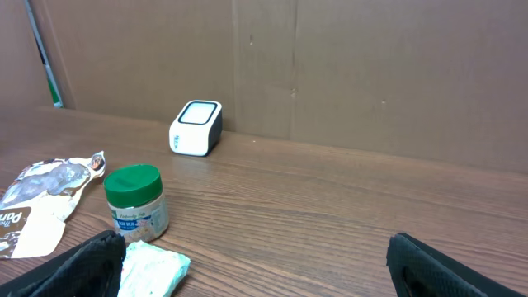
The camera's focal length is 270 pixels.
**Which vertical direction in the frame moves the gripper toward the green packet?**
Down

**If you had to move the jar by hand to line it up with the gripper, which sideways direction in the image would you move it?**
Right

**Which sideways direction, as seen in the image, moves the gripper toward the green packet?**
Left

